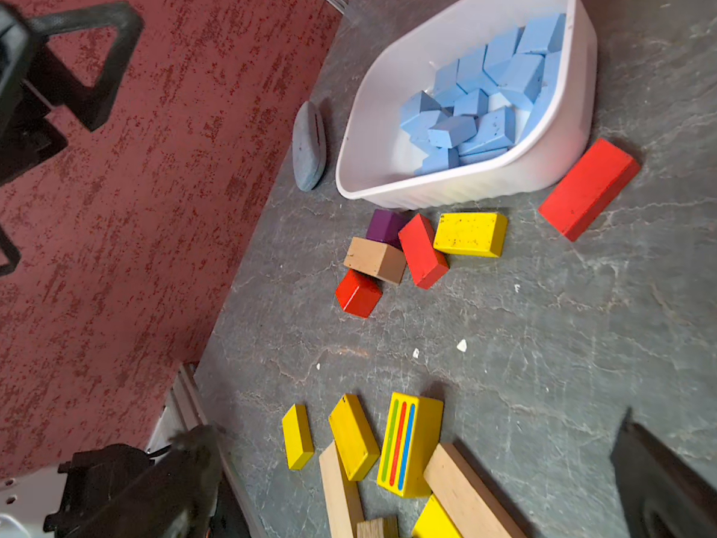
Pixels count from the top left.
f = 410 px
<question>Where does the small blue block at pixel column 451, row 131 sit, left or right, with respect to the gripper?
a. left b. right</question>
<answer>b.</answer>
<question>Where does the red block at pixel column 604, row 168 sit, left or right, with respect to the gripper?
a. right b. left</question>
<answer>a.</answer>
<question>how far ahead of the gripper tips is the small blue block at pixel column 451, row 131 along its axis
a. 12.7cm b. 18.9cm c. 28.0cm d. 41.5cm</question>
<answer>c.</answer>
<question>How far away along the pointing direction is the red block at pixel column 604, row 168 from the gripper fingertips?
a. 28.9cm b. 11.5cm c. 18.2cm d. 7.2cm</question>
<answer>c.</answer>
